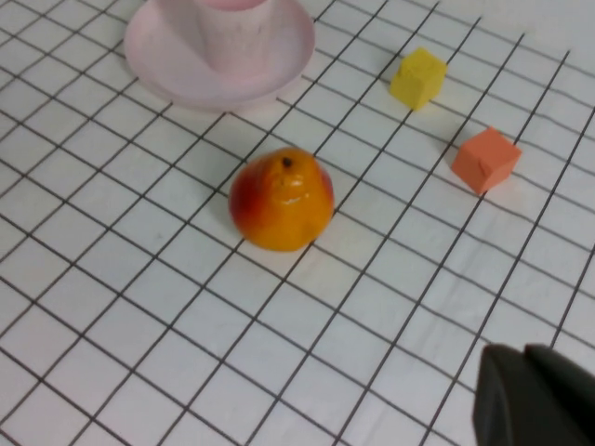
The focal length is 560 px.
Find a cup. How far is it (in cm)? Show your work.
Pixel: (230, 27)
Endpoints: (203, 39), (271, 39)
Apparent span = 271 − 203 = 68 px
Real span ≈ 6.3 cm
Depth = focal length × real span / apparent span = 560 × 6.3 / 68 = 51.9 cm
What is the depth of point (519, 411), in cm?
8.7
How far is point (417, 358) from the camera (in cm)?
41.7
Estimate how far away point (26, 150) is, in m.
0.509
